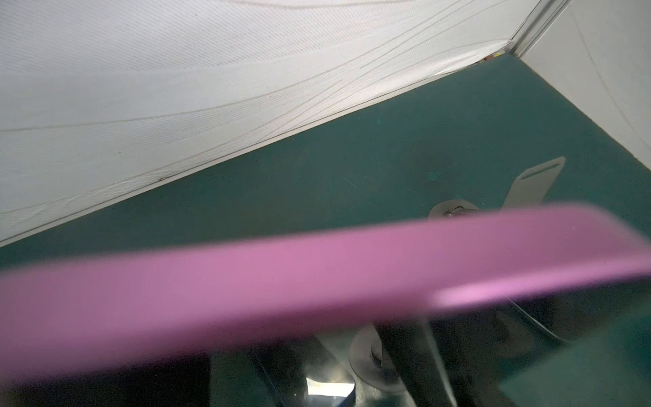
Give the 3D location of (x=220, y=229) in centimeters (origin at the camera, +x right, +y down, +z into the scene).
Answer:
(-11.8, 3.4, 26.4)

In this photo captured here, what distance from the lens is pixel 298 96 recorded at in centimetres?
29.2

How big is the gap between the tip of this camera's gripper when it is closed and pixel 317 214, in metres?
0.189

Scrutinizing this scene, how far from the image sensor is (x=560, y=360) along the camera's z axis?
0.233m

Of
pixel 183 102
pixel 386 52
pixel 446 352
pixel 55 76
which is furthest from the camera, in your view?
pixel 386 52

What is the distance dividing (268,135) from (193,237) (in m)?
0.156

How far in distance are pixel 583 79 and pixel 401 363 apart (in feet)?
2.018

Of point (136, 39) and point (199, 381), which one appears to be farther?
point (136, 39)

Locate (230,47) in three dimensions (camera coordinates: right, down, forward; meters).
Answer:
(-0.084, -0.127, 0.207)

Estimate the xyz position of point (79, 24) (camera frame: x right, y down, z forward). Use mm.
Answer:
(-160, -107, 150)

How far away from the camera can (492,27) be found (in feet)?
1.235

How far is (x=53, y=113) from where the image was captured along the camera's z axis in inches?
7.19

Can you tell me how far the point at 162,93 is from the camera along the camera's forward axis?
21.0 cm

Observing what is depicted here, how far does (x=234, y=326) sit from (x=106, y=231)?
30.4 centimetres

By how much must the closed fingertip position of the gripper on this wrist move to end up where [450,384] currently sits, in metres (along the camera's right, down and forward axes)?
(0.033, -0.006, -0.036)

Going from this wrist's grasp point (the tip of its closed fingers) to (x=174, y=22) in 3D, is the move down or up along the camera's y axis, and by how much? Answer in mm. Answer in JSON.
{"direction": "up", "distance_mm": 175}

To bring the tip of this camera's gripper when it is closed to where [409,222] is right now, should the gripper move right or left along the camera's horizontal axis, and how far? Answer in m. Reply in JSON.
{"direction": "right", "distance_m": 0.109}

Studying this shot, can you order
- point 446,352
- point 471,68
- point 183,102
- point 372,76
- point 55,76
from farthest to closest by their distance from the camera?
point 471,68 > point 372,76 > point 183,102 > point 55,76 > point 446,352

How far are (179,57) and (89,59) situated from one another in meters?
0.058

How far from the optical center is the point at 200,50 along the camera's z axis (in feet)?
0.647

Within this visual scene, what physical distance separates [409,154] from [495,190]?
0.123 metres

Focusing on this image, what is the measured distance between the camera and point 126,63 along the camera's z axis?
17.9 centimetres

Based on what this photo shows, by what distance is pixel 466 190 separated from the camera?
1.006 ft

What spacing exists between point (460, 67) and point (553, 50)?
19.9cm

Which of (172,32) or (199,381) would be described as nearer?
(199,381)

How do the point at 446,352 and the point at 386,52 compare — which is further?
the point at 386,52

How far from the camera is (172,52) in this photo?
18.8cm
